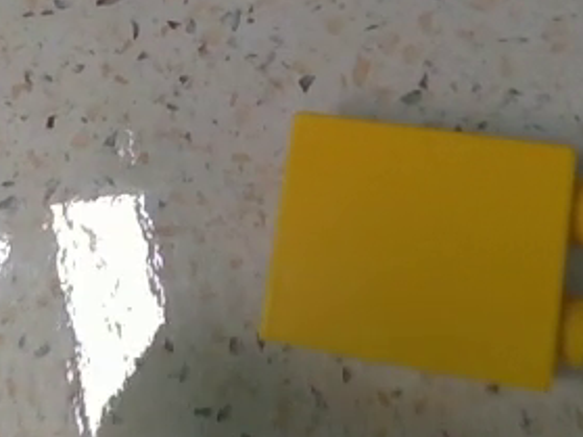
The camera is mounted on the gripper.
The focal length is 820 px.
- What's the small orange block at (423, 237)'s width? Reply in plain English.
- 0.037m wide.
- distance from camera to the small orange block at (423, 237)? Reply in plain English.
- I'd estimate 0.108m.
